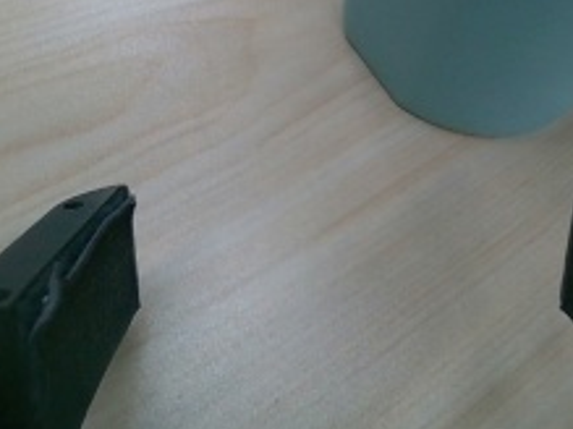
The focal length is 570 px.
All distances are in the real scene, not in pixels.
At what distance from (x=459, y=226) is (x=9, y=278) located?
0.100 m

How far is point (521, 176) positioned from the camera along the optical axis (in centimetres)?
14.4

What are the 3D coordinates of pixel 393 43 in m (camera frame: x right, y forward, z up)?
(0.026, 0.137, 0.042)

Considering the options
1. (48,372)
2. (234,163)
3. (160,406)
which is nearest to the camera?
(48,372)

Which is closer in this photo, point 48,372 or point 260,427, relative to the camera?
point 48,372

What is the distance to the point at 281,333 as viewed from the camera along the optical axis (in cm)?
11.6

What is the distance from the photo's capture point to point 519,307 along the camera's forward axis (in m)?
0.127

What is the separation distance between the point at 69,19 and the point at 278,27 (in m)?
0.055

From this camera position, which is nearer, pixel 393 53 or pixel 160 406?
pixel 160 406

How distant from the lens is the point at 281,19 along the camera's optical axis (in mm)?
157

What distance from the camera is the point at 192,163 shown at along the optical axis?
5.15 inches

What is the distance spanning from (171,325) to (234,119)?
53mm

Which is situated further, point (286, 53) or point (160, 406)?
point (286, 53)

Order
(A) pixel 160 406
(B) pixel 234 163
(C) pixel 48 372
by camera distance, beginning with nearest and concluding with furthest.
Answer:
(C) pixel 48 372
(A) pixel 160 406
(B) pixel 234 163

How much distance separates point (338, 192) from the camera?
134 millimetres

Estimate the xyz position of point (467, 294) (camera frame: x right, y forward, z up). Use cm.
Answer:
(4.0, 12.7, -1.8)

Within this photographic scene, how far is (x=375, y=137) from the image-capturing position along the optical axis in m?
0.143

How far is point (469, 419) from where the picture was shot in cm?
11.4

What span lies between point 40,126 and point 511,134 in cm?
11.6

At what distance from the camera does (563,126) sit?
0.506ft

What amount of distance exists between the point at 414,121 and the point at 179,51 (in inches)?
2.52

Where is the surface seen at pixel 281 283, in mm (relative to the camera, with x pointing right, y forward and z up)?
(-1, 121, -14)

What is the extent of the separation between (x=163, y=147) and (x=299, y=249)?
0.040 metres
